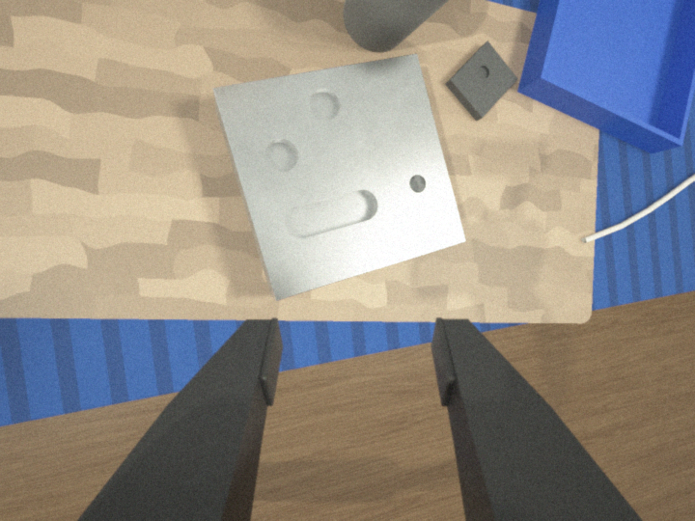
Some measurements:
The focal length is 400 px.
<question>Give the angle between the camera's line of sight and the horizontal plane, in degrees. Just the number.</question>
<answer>75</answer>
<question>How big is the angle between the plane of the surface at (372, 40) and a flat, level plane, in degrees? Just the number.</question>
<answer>83</answer>
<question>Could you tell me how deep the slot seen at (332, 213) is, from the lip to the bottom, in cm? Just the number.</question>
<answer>1.1</answer>
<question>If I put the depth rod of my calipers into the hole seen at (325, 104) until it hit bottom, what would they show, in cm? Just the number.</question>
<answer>0.7</answer>
